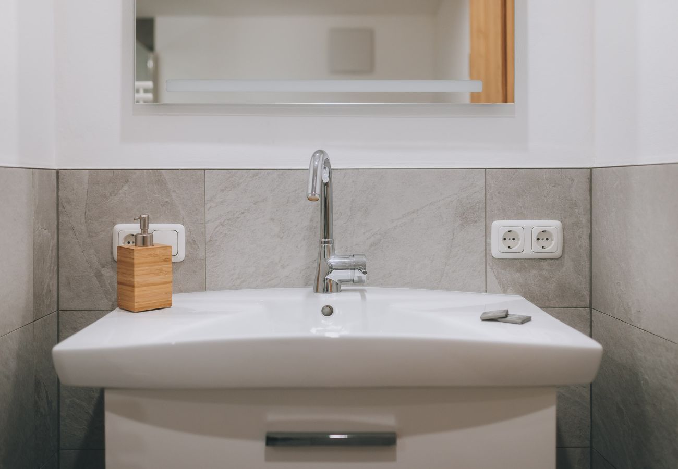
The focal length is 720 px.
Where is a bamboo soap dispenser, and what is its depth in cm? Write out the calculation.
Pixel: (144, 272)
Edges: (144, 310), (145, 214)
Size in the image = sqrt((145 - 144)**2 + (310 - 214)**2) = 96 px
True size ~ 17.7 cm
Distance = focal length * true size / size in the image = 720 * 17.7 / 96 = 132.8 cm
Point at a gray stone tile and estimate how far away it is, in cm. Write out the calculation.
Pixel: (362, 224)
Edges: (207, 228), (482, 226)
Size in the image = sqrt((482 - 207)**2 + (228 - 226)**2) = 275 px
True size ~ 58.3 cm
Distance = focal length * true size / size in the image = 720 * 58.3 / 275 = 152.6 cm
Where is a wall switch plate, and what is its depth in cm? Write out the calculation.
Pixel: (158, 237)
Edges: (113, 234), (185, 240)
Size in the image = sqrt((185 - 113)**2 + (240 - 234)**2) = 72 px
True size ~ 15.1 cm
Distance = focal length * true size / size in the image = 720 * 15.1 / 72 = 151.0 cm
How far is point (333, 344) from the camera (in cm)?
110.3
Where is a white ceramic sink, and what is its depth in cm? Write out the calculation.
Pixel: (329, 341)
Edges: (57, 345), (598, 345)
Size in the image = 598 - 57 = 541 px
True size ~ 83.1 cm
Distance = focal length * true size / size in the image = 720 * 83.1 / 541 = 110.6 cm
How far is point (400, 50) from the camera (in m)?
1.524
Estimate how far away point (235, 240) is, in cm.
153.1
